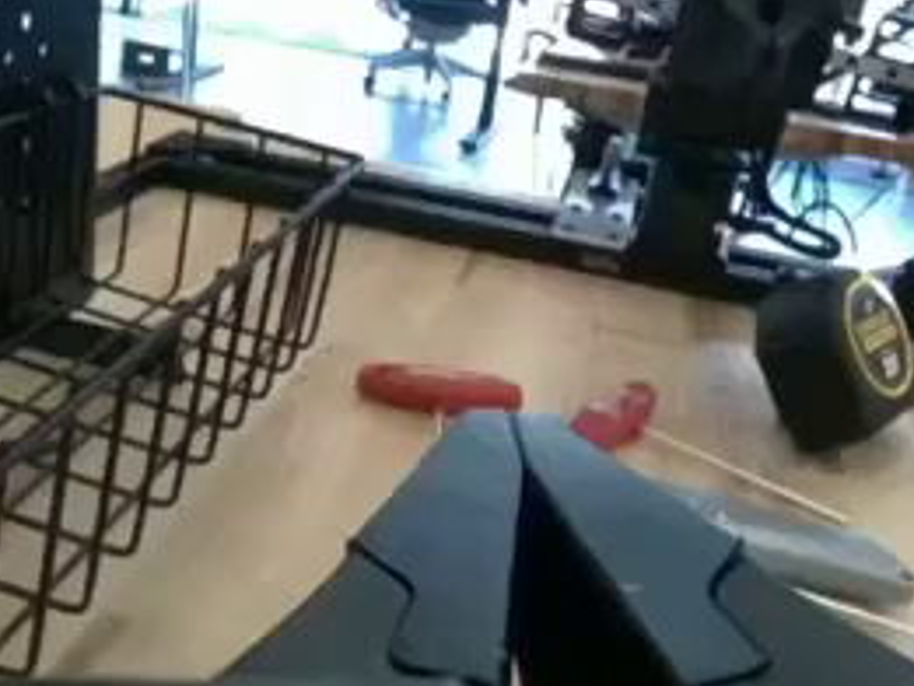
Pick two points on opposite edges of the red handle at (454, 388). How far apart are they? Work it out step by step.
True span ≈ 6.4 cm
Edges: (358, 388), (516, 388)
Span in pixels = 516 - 358 = 158 px
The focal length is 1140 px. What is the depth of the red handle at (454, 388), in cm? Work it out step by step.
Distance = focal length * true span / span in pixels = 1140 * 6.4 / 158 = 46.2 cm
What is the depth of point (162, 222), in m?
0.609
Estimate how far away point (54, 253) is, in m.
0.496
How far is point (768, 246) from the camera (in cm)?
69.2
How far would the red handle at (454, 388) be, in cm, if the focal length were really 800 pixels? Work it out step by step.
Distance = focal length * true span / span in pixels = 800 * 6.4 / 158 = 32.4 cm
